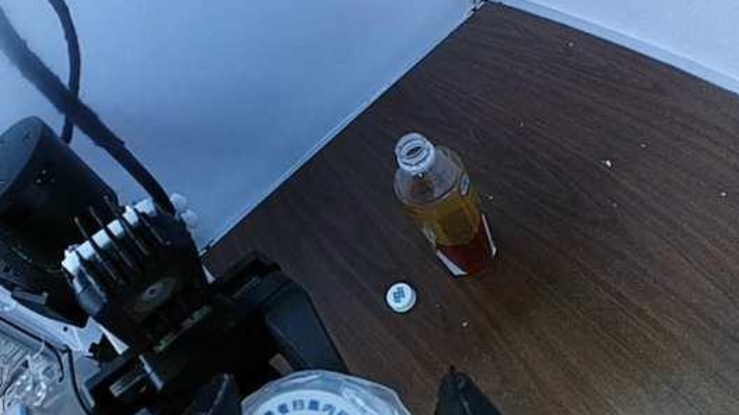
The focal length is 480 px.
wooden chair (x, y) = no wooden chair in this image
